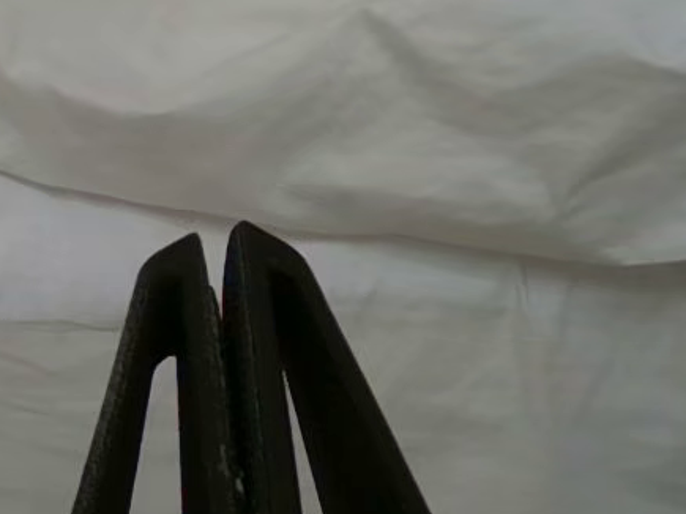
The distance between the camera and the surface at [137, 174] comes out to 38.5cm.
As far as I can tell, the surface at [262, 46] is 40.3cm from the camera.
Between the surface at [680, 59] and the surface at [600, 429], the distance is 15.0cm.
